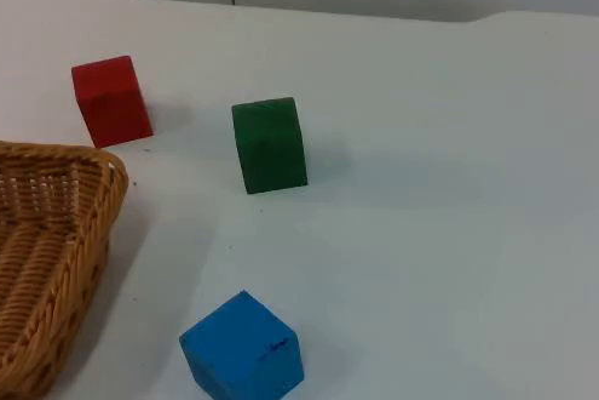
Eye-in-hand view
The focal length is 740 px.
The real-world length of the green cube near 270,146 comes to approximately 0.07 metres.
The red cube near 113,100 measures 0.05 metres across.
The real width of the green cube near 270,146 is roughly 0.05 metres.
Looking through the camera, the red cube near 113,100 is about 0.59 metres away.
Comparing how far the green cube near 270,146 and the blue cube near 243,355 are from the camera, the farther is the green cube.
